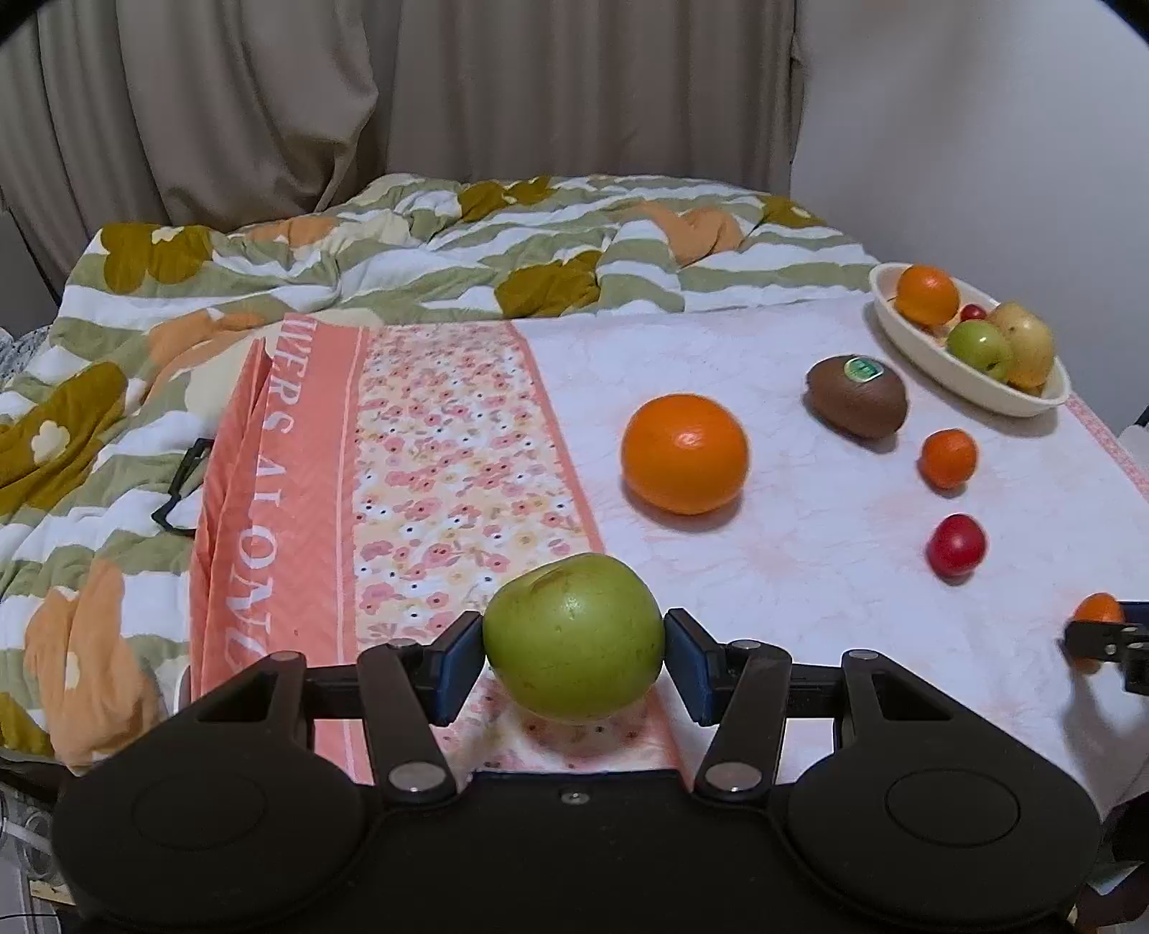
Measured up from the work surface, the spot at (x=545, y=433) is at 0.0 centimetres.
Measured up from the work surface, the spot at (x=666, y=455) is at 3.3 centimetres.
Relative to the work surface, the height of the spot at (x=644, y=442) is 3.3 centimetres.
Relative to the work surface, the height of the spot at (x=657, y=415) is 3.9 centimetres.
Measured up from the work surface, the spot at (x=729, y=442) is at 3.4 centimetres.
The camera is 18.6 centimetres above the work surface.
